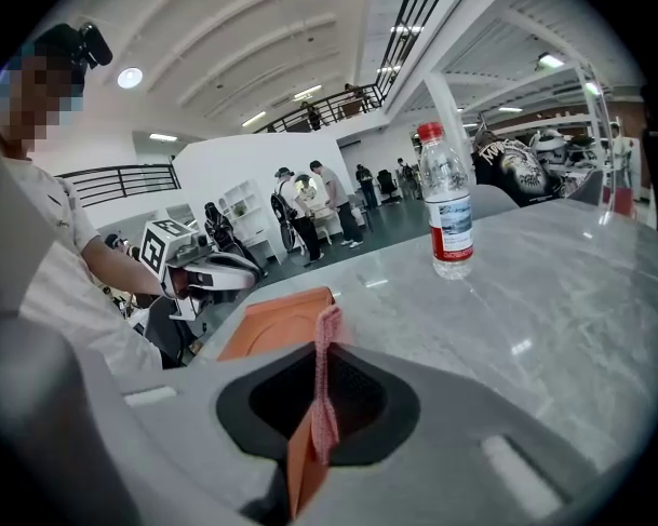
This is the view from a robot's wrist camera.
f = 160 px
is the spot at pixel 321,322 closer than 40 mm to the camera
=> nope
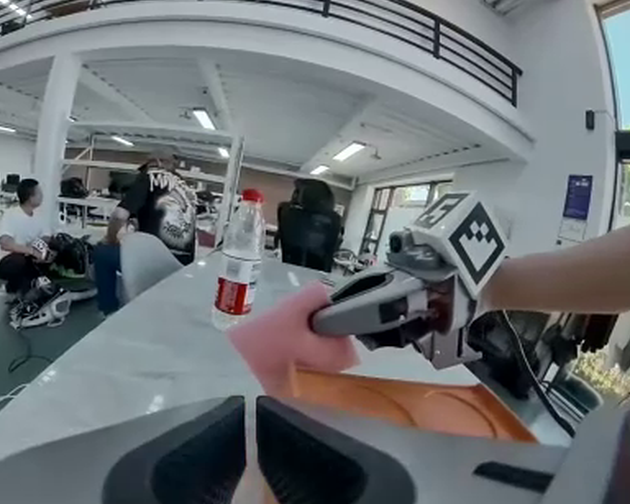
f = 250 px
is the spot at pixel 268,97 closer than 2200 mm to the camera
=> nope
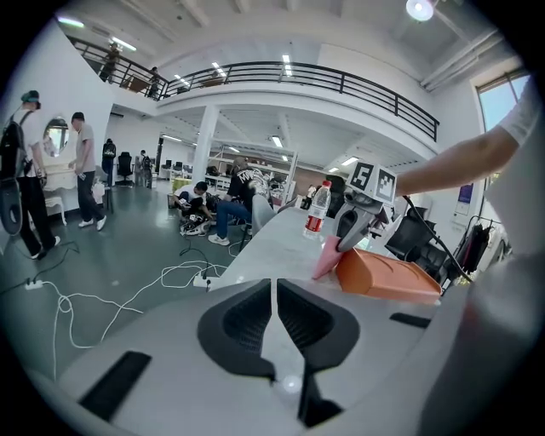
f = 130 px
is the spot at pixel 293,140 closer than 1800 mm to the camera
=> nope
